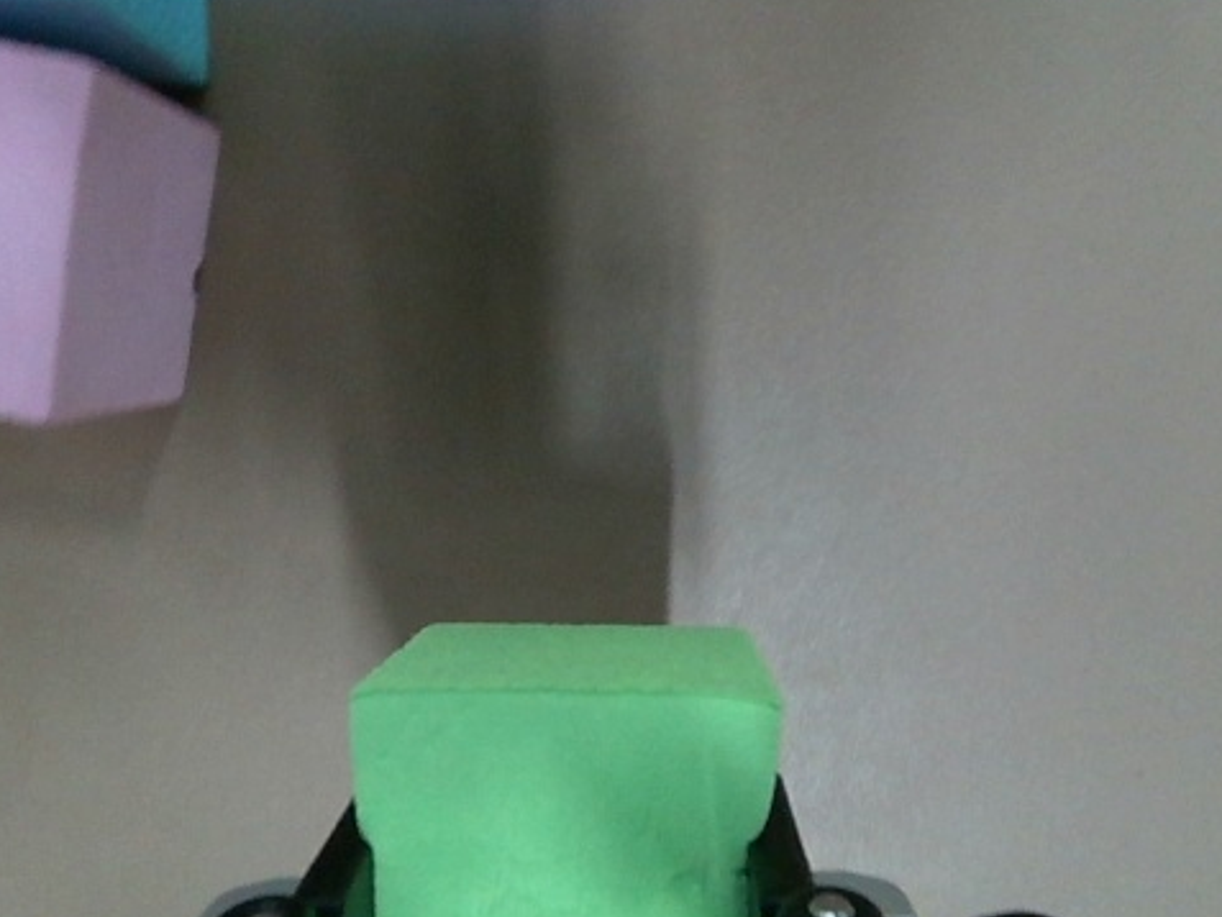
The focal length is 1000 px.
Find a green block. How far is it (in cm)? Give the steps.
Position in the image: (567, 785)
Opposite edges: (372, 846), (746, 846)
Span in the image = 746 − 372 = 374 px
Real span ≈ 5.0 cm
Distance = focal length × real span / span in the image = 1000 × 5.0 / 374 = 13.4 cm
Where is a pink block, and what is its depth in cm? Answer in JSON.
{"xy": [14, 198], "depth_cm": 16.6}
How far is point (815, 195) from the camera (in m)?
0.231
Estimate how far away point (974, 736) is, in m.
0.247
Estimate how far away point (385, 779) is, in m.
0.131
